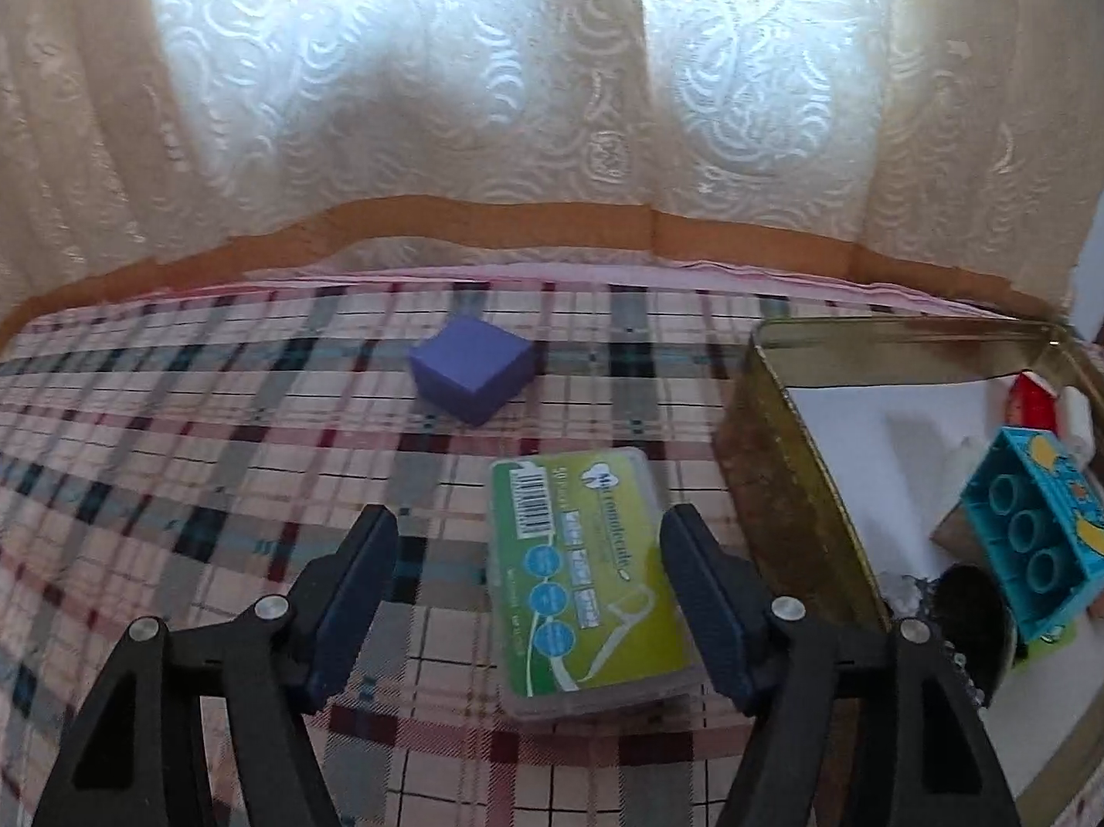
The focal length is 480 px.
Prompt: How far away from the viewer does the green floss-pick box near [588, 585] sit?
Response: 11.1 centimetres

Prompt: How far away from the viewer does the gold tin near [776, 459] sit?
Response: 12.4 centimetres

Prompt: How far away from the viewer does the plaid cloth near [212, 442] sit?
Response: 18.1 centimetres

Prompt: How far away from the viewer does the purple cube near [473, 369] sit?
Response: 18.5 centimetres

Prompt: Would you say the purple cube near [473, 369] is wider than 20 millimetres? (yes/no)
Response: yes

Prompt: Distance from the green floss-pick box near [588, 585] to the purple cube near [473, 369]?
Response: 10.0 centimetres

